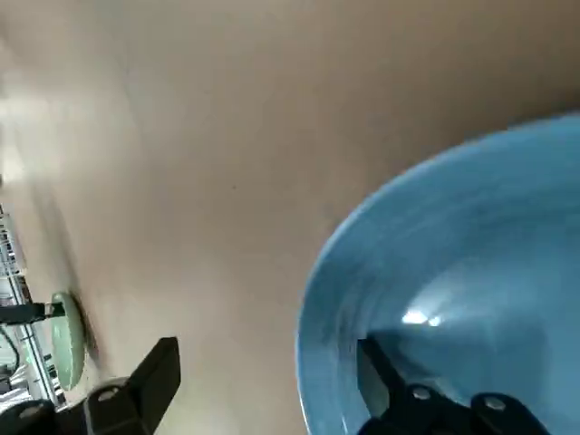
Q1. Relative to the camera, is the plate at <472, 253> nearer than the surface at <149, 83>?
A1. Yes.

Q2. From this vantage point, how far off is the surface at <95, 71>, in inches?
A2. The camera is separated from the surface at <95, 71> by 11.9 inches.

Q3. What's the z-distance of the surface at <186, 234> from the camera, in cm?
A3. The camera sees the surface at <186, 234> at a depth of 24.7 centimeters.

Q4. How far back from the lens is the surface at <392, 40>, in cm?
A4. The surface at <392, 40> appears at a camera distance of 10.9 centimeters.

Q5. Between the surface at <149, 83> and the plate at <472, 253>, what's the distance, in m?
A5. The surface at <149, 83> and the plate at <472, 253> are 0.222 meters apart.

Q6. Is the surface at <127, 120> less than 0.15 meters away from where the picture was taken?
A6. No.

